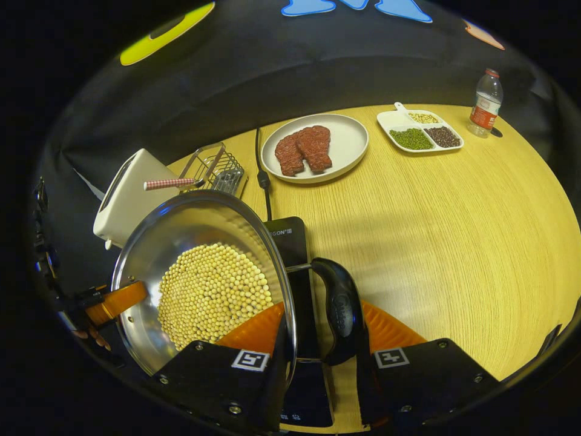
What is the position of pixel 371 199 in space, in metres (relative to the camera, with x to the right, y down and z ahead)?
(0.106, -0.028, 0.238)

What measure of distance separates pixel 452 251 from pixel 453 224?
0.041m

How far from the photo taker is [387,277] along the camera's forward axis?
179 mm

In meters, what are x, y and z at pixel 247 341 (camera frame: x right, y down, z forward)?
(-0.026, 0.075, 0.084)

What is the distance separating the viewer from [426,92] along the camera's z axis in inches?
11.82

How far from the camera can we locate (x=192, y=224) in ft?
0.740

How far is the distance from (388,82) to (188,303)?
0.601 meters

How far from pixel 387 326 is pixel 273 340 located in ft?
0.219

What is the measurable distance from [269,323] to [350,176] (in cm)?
24.3

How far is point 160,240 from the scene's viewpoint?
22.6 cm

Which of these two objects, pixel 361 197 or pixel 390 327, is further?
pixel 361 197

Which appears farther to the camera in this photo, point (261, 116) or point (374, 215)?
point (261, 116)

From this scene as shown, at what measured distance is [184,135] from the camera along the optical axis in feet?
1.566

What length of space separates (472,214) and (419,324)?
0.567 ft

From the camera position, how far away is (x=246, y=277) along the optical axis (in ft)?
0.629

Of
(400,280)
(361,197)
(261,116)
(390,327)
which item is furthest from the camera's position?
(261,116)

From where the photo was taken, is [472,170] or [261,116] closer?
[472,170]

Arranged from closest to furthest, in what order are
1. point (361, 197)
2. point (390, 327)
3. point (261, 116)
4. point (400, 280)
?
point (390, 327), point (400, 280), point (361, 197), point (261, 116)

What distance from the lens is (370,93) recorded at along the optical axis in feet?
1.131

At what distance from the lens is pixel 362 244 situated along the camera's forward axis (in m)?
0.211

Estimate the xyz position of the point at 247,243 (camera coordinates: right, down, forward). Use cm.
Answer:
(-4.5, 3.0, 19.9)

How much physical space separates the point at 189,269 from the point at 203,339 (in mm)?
101

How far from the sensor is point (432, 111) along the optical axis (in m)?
0.314
